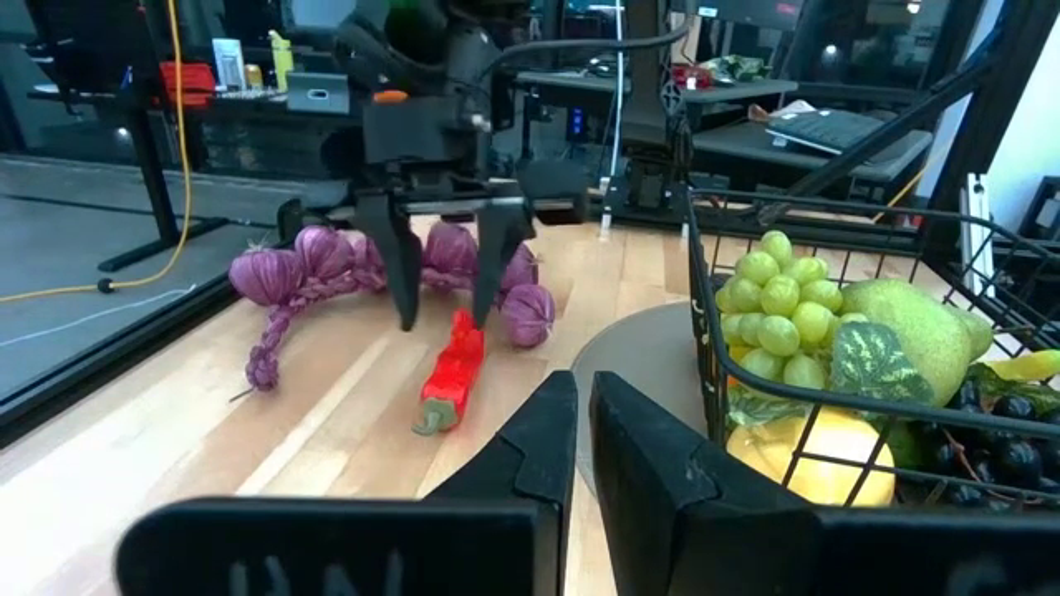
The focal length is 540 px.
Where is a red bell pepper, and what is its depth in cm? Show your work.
Location: (451, 381)
Endpoints: (434, 369), (473, 383)
Span in pixels = √((473 - 434)² + (383 - 369)²) = 41 px
Physical span ≈ 3.0 cm
Distance = focal length × physical span / span in pixels = 540 × 3.0 / 41 = 39.5 cm
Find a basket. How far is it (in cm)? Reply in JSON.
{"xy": [918, 245], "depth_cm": 69.9}
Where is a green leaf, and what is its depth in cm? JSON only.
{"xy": [873, 371], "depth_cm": 25.5}
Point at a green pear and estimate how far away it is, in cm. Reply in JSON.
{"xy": [896, 305], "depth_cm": 29.1}
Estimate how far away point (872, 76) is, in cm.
274.5
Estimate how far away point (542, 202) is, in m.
0.349
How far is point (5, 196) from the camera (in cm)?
323.6
